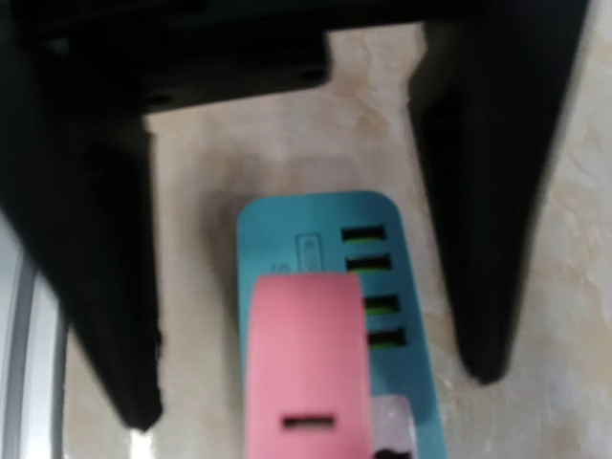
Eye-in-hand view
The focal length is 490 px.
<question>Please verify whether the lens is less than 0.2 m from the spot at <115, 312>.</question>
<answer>yep</answer>
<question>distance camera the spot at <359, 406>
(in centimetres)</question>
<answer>6.3 cm</answer>
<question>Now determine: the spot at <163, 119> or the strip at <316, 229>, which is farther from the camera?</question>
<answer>the spot at <163, 119></answer>
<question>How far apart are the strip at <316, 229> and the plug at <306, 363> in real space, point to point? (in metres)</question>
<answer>0.076 m</answer>
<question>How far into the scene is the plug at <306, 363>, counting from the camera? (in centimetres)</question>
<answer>6.6 cm</answer>
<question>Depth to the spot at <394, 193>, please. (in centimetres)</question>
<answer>18.1 cm</answer>
